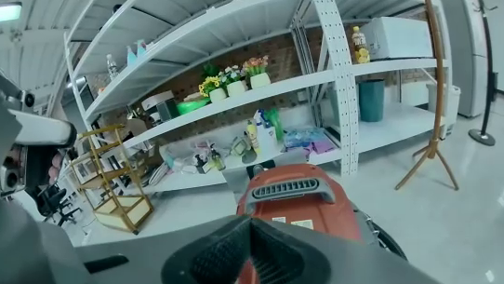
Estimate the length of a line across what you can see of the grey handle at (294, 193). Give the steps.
Physical span ≈ 13.0 cm
Endpoints: (246, 200), (330, 188)
Apparent span = √((330 − 246)² + (200 − 188)²) = 85 px
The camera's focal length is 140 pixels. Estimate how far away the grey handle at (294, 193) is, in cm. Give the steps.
Depth = focal length × physical span / apparent span = 140 × 13.0 / 85 = 21.4 cm
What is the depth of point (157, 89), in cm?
131.2
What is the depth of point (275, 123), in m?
1.04
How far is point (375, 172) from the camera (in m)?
0.70
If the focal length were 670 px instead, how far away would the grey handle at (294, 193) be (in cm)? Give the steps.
Depth = focal length × physical span / apparent span = 670 × 13.0 / 85 = 102.5 cm
